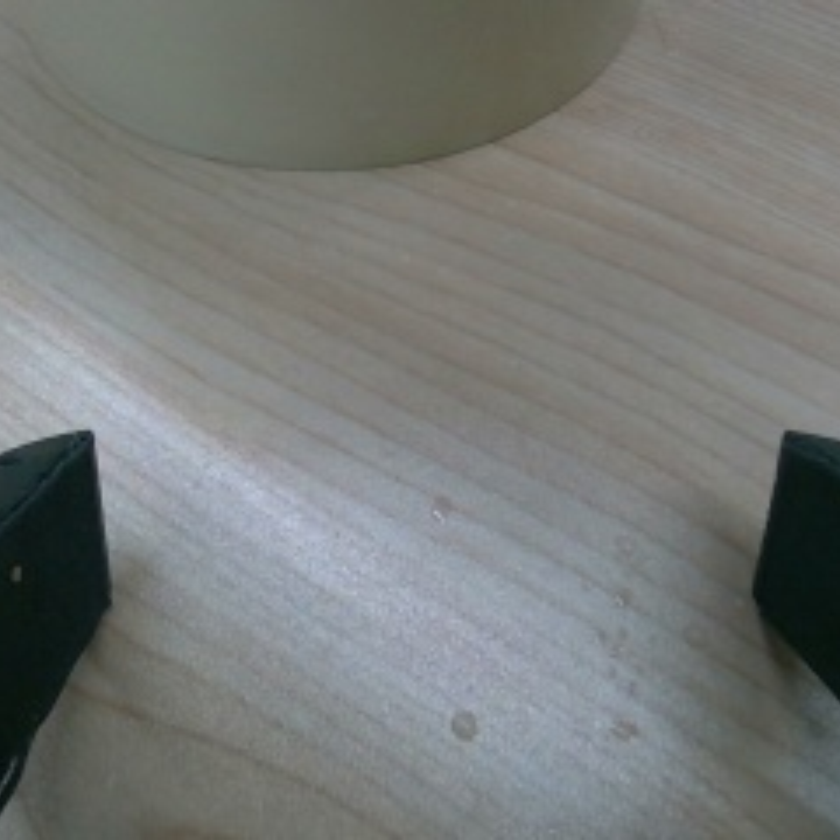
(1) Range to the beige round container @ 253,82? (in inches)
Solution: about 4.8 inches
